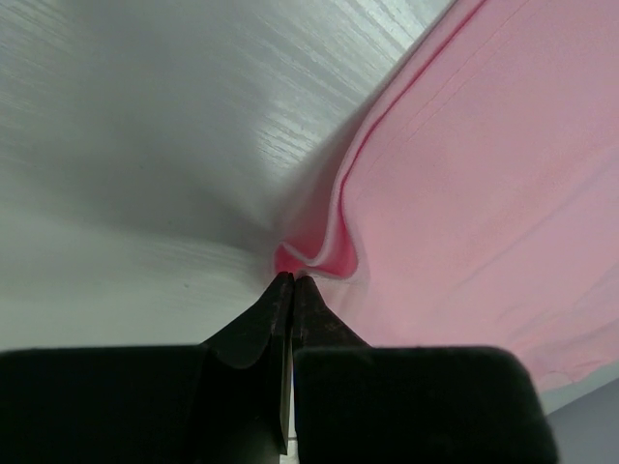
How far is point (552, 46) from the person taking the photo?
0.389 ft

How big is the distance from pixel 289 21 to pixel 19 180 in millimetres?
84

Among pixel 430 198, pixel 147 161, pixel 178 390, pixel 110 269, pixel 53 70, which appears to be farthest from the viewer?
pixel 430 198

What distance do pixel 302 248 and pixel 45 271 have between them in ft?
0.297

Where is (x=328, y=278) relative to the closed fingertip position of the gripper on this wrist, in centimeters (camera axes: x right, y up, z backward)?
(1.3, -0.3, -2.5)

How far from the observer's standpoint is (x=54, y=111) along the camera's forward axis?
9.2 cm

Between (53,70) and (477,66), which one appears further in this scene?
(477,66)

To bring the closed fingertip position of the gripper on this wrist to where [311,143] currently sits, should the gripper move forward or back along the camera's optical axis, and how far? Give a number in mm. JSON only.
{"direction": "back", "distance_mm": 29}

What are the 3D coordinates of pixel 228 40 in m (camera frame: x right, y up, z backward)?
(-0.020, 0.048, -0.092)

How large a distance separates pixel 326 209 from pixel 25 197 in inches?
3.70

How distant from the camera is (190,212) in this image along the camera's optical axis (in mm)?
126

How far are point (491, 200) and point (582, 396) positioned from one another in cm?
79.5

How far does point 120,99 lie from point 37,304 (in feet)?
0.291

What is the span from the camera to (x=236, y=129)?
0.109 m

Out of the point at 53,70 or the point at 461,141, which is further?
the point at 461,141

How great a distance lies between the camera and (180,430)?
0.104 ft

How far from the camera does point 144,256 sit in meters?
0.134

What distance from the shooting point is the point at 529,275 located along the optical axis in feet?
0.779

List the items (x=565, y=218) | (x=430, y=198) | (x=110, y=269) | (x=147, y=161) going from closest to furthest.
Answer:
(x=147, y=161)
(x=110, y=269)
(x=430, y=198)
(x=565, y=218)

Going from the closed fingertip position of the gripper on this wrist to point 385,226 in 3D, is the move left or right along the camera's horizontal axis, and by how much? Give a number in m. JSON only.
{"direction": "right", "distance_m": 0.037}

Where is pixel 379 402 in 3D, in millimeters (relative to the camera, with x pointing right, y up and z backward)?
(6, -14, -31)

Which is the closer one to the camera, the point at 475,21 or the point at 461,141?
the point at 475,21

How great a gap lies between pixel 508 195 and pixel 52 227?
0.177 m

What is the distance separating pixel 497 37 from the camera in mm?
110

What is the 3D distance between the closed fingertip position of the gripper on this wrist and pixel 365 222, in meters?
0.035

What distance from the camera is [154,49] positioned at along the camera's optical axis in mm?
89

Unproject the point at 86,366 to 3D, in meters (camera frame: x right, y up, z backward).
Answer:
(-0.020, -0.011, -0.033)
